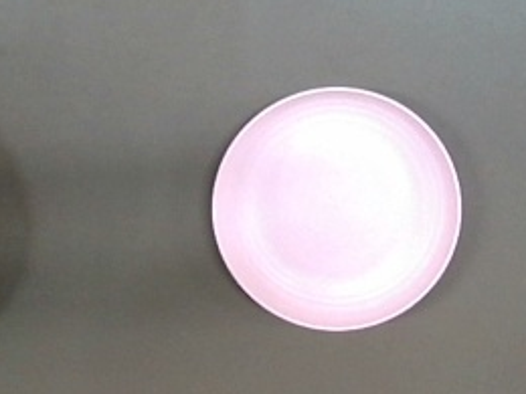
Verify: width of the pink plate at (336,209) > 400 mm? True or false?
False.

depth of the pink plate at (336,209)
About 63.0 cm.

